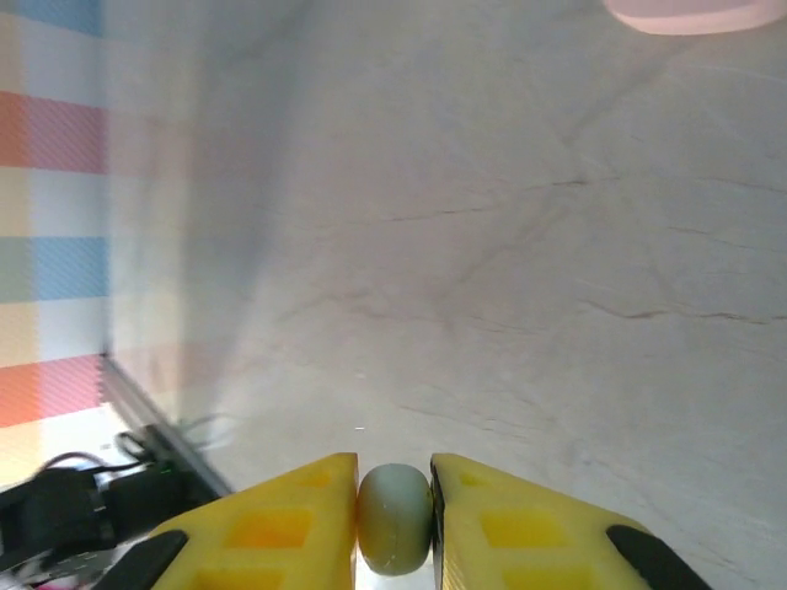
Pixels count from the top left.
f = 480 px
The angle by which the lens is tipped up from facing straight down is 45 degrees.
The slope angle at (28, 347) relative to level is 89 degrees.
